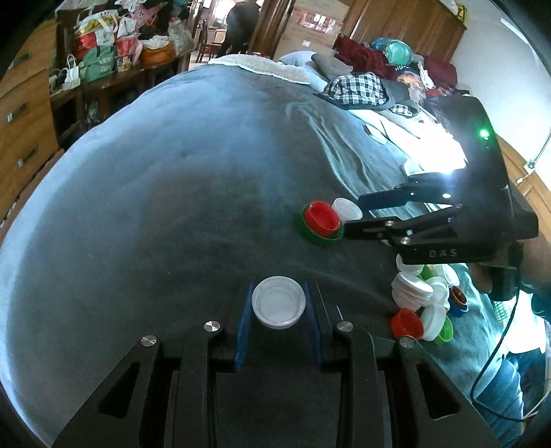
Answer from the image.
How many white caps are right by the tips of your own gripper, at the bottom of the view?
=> One white cap
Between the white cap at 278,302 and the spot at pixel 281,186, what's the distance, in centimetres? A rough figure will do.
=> 13 centimetres
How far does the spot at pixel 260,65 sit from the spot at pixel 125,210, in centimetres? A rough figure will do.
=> 89 centimetres
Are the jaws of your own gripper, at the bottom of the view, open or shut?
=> The jaws of my gripper are open.
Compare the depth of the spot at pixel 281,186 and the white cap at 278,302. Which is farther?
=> the spot at pixel 281,186
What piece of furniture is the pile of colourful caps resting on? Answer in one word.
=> Bed
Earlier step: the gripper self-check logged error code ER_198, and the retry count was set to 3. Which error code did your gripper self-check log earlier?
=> The gripper self-check logged error code ER_198.
